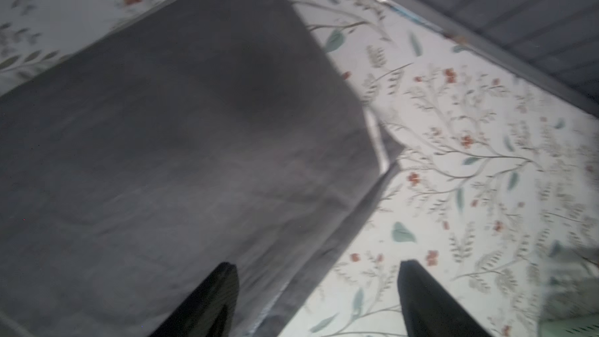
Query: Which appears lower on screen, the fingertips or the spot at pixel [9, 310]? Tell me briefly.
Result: In the image, the spot at pixel [9, 310] appears lower than the fingertips.
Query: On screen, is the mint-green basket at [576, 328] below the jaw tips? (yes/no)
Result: Yes.
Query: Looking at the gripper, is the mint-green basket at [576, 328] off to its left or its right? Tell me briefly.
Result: Right, that's it.
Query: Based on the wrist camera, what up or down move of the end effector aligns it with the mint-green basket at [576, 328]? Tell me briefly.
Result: Should be 22.4 centimeters down.
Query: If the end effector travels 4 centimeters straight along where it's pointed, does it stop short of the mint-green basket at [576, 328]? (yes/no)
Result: yes
